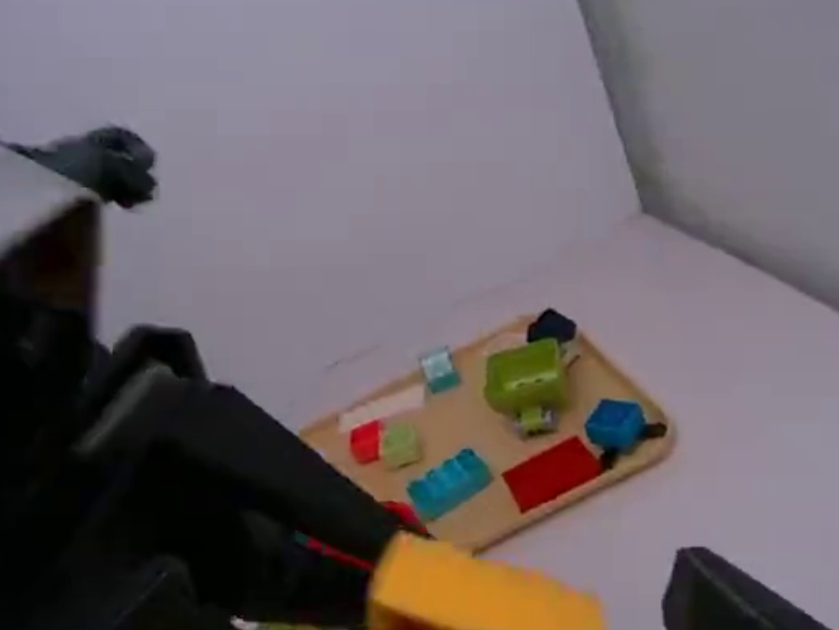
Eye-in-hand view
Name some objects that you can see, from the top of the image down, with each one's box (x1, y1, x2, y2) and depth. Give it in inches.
dark blue block: [527, 308, 576, 344]; 22.3 in
wooden tray: [302, 317, 674, 550]; 23.4 in
green toy block: [485, 338, 568, 415]; 20.8 in
blue toy block: [420, 348, 460, 393]; 25.4 in
blue toy block: [584, 398, 645, 452]; 18.2 in
green toy block: [380, 423, 421, 470]; 22.3 in
small red block: [503, 437, 602, 512]; 18.2 in
blue toy block: [406, 449, 493, 521]; 19.5 in

